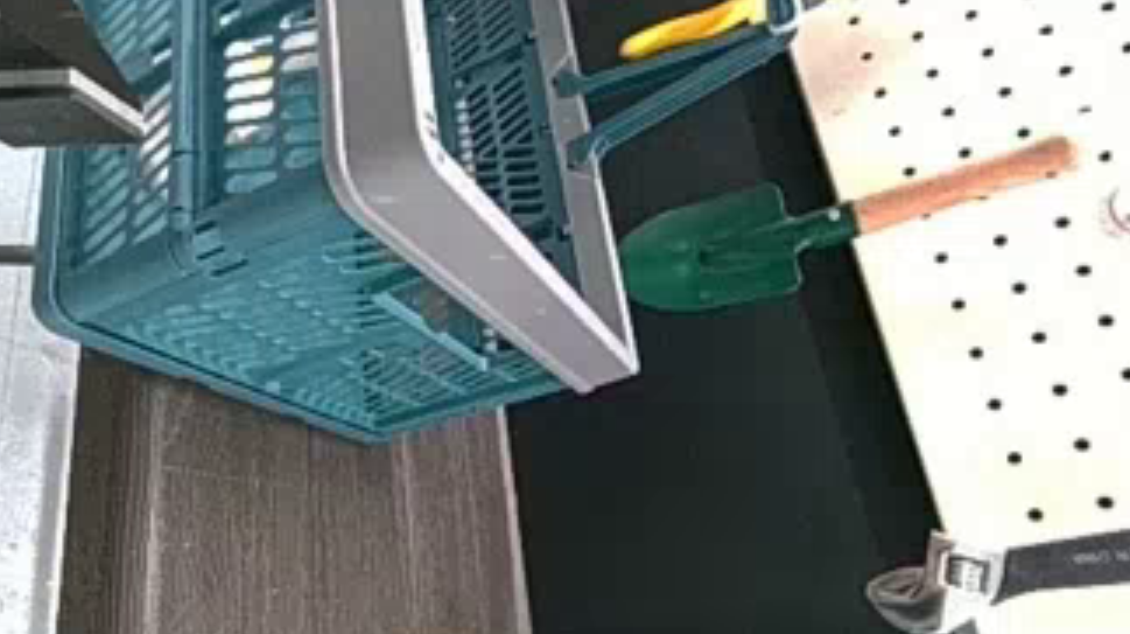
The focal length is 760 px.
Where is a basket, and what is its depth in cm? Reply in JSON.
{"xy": [194, 218], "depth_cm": 23.0}
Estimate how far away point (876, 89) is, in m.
0.468
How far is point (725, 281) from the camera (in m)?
0.408
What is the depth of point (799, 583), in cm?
44.9
